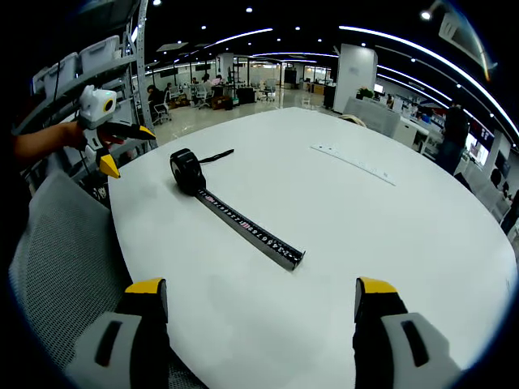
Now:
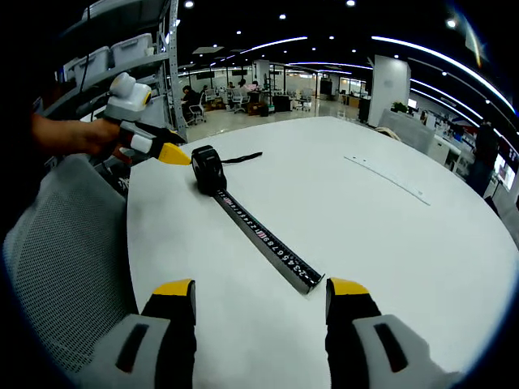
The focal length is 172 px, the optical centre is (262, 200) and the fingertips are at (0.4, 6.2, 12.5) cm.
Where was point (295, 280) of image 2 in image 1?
[281, 260]
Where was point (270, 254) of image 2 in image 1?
[256, 241]
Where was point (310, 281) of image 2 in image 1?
[293, 258]
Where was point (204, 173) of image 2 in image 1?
[184, 175]
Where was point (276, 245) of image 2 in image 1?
[259, 232]
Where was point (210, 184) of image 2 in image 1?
[191, 185]
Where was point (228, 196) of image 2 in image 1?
[209, 194]
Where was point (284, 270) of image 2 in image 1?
[270, 253]
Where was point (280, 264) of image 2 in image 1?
[267, 248]
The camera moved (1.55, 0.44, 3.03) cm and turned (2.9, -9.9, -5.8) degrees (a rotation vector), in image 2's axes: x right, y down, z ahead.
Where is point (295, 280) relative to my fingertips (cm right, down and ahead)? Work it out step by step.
In image 1: (281, 260)
Lens distortion: too large to triangulate
Estimated depth: about 17.9 cm
Right of the camera: about 3.8 cm
Down from the camera: about 9.3 cm
From the fingertips = (right, down, depth) - fingertips = (3.8, 9.3, 17.9) - (0.4, 6.2, 12.5) = (3.4, 3.1, 5.4) cm
Is that point where the fingertips would close? no
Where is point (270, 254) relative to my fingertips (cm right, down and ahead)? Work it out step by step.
In image 1: (256, 241)
Lens distortion: too large to triangulate
Estimated depth: about 20.8 cm
Right of the camera: about 1.0 cm
Down from the camera: about 6.9 cm
From the fingertips = (right, down, depth) - fingertips = (1.0, 6.9, 20.8) - (0.4, 6.2, 12.5) = (0.6, 0.7, 8.3) cm
Is that point where the fingertips would close? no
